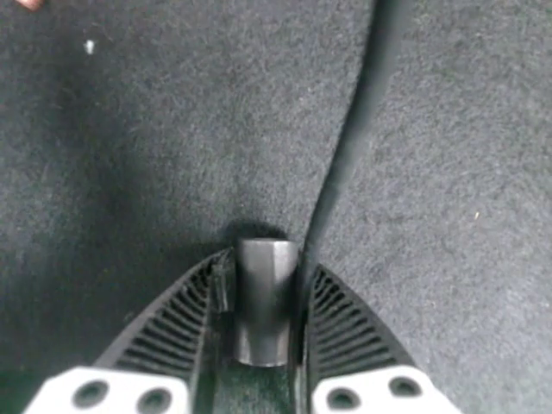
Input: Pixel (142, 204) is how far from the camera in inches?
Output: 5.1
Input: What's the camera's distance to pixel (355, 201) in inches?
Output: 5.0
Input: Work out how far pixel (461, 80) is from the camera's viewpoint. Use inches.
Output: 5.0
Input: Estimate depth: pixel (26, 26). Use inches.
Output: 5.1
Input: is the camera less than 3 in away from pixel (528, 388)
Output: Nope
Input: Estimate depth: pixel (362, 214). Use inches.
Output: 4.9
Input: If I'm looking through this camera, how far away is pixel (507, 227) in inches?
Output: 4.9
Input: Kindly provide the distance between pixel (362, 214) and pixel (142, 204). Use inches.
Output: 2.8
